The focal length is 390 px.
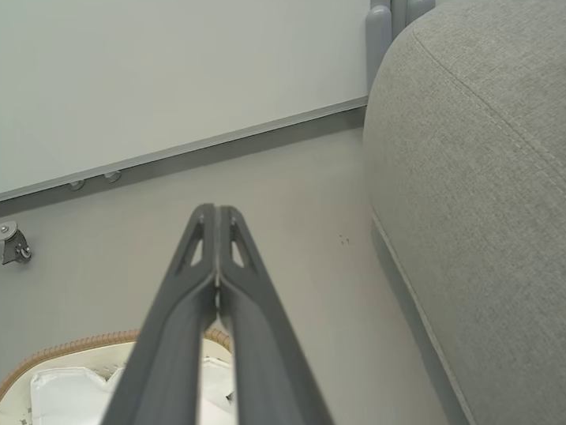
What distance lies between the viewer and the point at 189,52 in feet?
1.97

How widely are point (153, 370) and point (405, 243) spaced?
0.36 meters

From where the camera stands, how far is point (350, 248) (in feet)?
2.02

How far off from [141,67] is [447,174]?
503mm

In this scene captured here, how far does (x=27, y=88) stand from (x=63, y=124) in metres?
0.09

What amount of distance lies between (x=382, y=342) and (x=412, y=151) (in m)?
0.27

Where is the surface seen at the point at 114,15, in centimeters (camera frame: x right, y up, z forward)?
(-25.2, 30.0, 53.1)

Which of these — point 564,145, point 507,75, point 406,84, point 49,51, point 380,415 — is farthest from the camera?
point 49,51

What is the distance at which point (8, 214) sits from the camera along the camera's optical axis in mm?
796

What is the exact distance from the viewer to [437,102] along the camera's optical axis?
32.3 centimetres

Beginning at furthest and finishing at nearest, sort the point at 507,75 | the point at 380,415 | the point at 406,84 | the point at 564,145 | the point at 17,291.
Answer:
the point at 17,291 > the point at 380,415 > the point at 406,84 > the point at 507,75 > the point at 564,145

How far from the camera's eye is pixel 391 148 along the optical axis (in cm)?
38.5

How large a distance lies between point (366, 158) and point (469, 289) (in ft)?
0.72

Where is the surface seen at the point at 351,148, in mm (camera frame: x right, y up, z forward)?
(125, 120, 755)

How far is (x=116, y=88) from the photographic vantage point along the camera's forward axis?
0.62 metres

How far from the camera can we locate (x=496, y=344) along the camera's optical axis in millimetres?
278

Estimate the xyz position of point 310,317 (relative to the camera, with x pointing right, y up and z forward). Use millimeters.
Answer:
(35, -141, 551)

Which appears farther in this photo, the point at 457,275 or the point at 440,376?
the point at 440,376

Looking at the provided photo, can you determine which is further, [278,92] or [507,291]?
[278,92]

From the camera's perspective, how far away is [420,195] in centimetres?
34.2

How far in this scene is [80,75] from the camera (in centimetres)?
58.5

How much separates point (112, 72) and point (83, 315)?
0.41 meters

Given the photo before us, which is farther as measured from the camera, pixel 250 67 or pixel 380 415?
pixel 250 67
